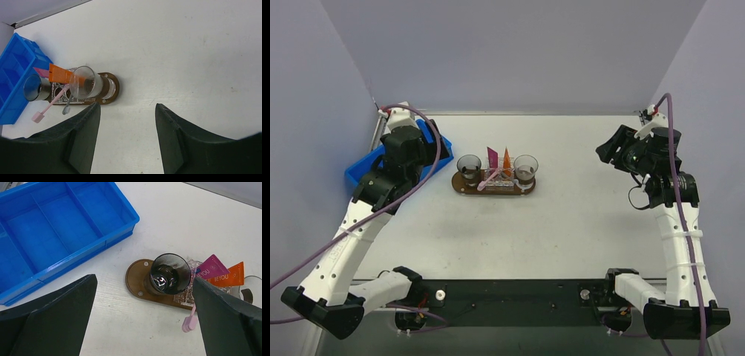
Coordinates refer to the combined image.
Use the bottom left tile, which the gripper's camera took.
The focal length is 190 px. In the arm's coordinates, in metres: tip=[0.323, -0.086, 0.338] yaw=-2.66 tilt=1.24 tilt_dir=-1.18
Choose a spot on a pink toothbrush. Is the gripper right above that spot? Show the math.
Pink toothbrush: pixel (190, 320)
Where the gripper would land: (114, 309)
Offset right in the image ≈ 0.124 m
Offset up in the image ≈ -0.026 m
Image right, in the arm's axes = (cos(yaw), sin(yaw)) = (cos(-2.66), sin(-2.66)) = (-0.886, -0.463)
Image up, in the arm's axes = (-sin(yaw), cos(yaw)) = (0.463, -0.886)
Move = offset right × image right + offset up × image up = 0.124 × (-0.886, -0.463) + (-0.026) × (0.463, -0.886) = (-0.122, -0.034) m
Goal = tip + move = (0.323, -0.086) + (-0.122, -0.034) = (0.201, -0.120) m
Length of the move = √((-0.122)² + (-0.034)²) = 0.127 m
Lined up (within 0.02 m)? 0.127 ≥ 0.02, so no
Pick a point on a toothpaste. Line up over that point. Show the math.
Toothpaste: pixel (229, 276)
Where the gripper would land: (114, 309)
Offset right in the image ≈ 0.216 m
Offset up in the image ≈ 0.060 m
Image right, in the arm's axes = (cos(yaw), sin(yaw)) = (cos(-2.66), sin(-2.66)) = (-0.886, -0.463)
Image up, in the arm's axes = (-sin(yaw), cos(yaw)) = (0.463, -0.886)
Move = offset right × image right + offset up × image up = 0.216 × (-0.886, -0.463) + 0.060 × (0.463, -0.886) = (-0.164, -0.153) m
Goal = tip + move = (0.323, -0.086) + (-0.164, -0.153) = (0.159, -0.239) m
Length of the move = √((-0.164)² + (-0.153)²) = 0.224 m
Lined up before moving (within 0.02 m)? 0.224 ≥ 0.02, so no
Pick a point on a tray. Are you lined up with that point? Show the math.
Tray: pixel (135, 283)
Where the gripper would land: (114, 309)
Offset right in the image ≈ 0.044 m
Offset up in the image ≈ 0.061 m
Image right, in the arm's axes = (cos(yaw), sin(yaw)) = (cos(-2.66), sin(-2.66)) = (-0.886, -0.463)
Image up, in the arm's axes = (-sin(yaw), cos(yaw)) = (0.463, -0.886)
Move = offset right × image right + offset up × image up = 0.044 × (-0.886, -0.463) + 0.061 × (0.463, -0.886) = (-0.011, -0.074) m
Goal = tip + move = (0.323, -0.086) + (-0.011, -0.074) = (0.312, -0.160) m
Length of the move = √((-0.011)² + (-0.074)²) = 0.075 m
Lined up (within 0.02 m)? 0.075 ≥ 0.02, so no
